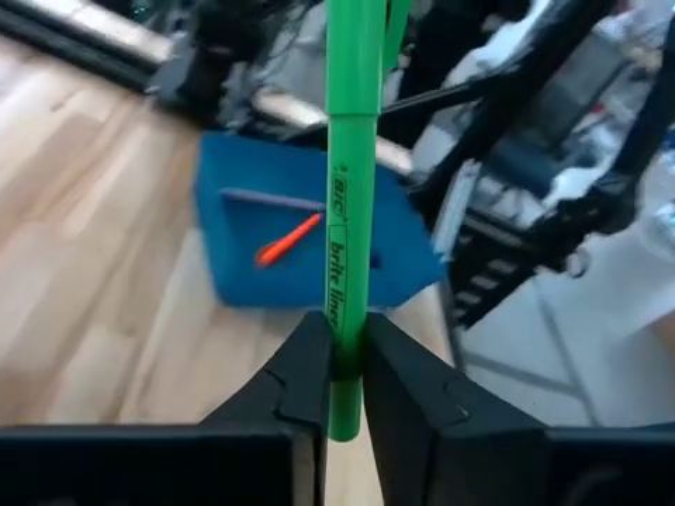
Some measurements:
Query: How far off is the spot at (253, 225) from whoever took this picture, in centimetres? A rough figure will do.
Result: The depth is 52 centimetres.
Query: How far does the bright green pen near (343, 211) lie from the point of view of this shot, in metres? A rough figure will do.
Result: Roughly 0.09 metres from the viewpoint.
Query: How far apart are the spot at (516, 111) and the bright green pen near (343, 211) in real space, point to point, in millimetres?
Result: They're about 571 millimetres apart.
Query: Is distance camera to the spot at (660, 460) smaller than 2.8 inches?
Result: yep
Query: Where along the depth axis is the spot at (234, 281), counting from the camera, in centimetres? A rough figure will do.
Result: The depth is 40 centimetres.
